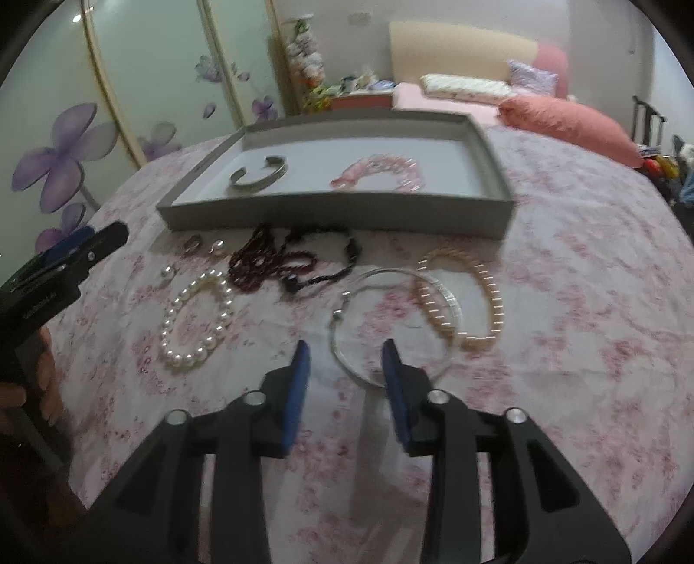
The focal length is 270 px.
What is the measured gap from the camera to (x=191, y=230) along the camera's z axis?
0.233 m

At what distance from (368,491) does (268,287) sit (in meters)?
0.134

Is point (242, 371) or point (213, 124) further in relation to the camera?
point (213, 124)

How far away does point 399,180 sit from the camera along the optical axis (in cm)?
21.9

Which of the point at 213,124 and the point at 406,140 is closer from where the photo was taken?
the point at 406,140

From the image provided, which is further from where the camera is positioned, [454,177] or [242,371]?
[454,177]

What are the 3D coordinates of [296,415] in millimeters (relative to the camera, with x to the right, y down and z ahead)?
(-17, 44, 80)

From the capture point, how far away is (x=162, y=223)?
259 mm

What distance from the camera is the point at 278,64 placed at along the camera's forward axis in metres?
1.519

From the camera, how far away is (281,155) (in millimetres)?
300

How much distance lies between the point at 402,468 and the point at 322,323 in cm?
8.8

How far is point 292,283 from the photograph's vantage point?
16.1 centimetres

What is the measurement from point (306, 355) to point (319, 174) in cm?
20.0

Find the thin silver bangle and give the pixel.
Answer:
(391, 321)

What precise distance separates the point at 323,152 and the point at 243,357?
0.245 m

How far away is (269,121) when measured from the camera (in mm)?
323

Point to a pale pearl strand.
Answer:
[469,300]

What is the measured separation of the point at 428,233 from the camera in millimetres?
178

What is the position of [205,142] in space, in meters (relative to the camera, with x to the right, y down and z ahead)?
(-0.290, -0.290, 0.441)
